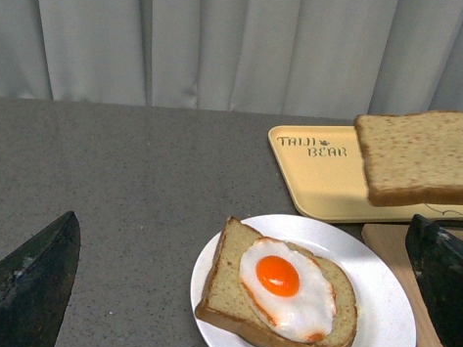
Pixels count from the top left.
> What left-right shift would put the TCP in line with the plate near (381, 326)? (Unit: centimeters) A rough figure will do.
15 cm to the right.
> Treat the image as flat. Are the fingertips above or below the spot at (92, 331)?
Above.
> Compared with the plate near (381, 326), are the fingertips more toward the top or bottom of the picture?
Top.
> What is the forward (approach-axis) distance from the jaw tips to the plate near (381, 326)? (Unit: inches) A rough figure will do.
About 6 in.
